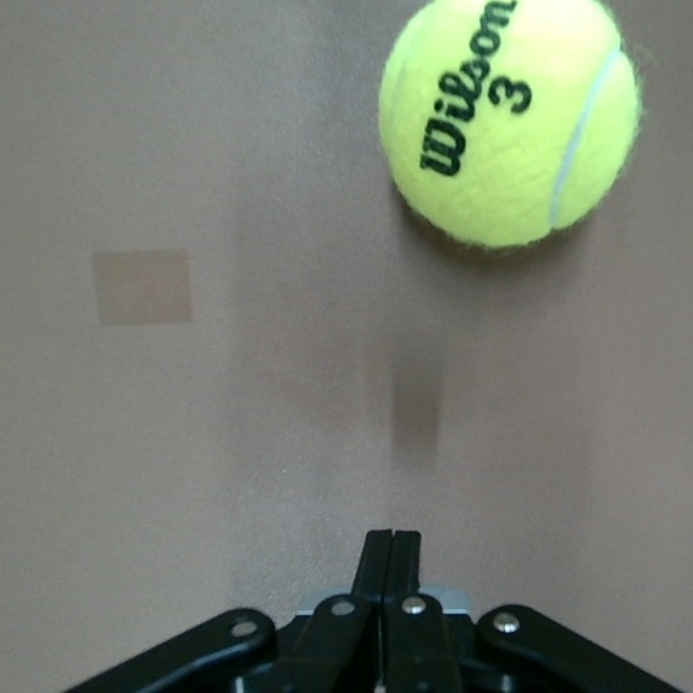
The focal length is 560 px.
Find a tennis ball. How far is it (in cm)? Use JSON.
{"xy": [508, 100], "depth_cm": 12.6}
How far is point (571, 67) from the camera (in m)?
0.13
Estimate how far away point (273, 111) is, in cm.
17.9
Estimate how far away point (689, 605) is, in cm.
21.3
